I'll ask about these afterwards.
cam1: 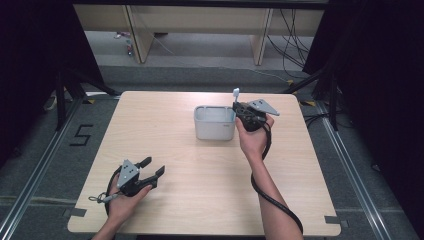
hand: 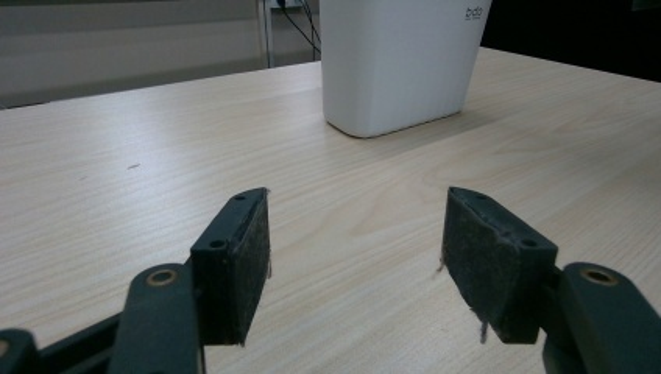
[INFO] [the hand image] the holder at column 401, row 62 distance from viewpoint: 27 centimeters
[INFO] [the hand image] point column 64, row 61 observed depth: 124 centimeters
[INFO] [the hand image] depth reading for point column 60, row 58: 123 centimeters
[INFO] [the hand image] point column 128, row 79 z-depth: 139 centimeters
